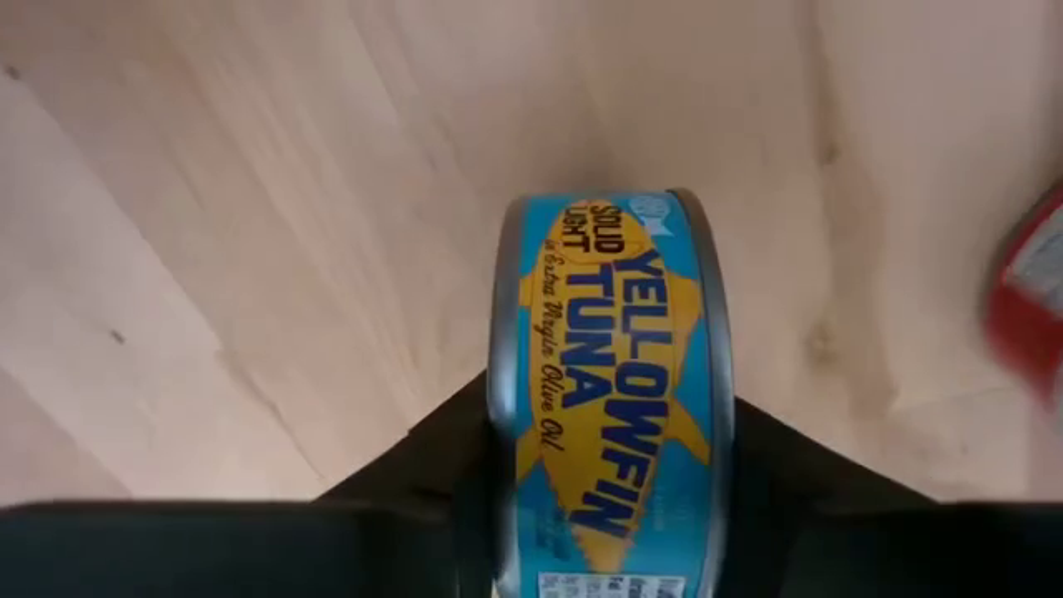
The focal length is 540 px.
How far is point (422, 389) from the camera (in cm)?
18.0
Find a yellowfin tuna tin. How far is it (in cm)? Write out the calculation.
Pixel: (610, 397)
Edges: (489, 393), (731, 393)
Apparent size = 731 − 489 = 242 px
Real size ≈ 3.4 cm
Depth = focal length × real size ÷ apparent size = 540 × 3.4 ÷ 242 = 7.6 cm
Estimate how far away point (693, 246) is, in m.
0.08
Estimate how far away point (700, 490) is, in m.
0.07
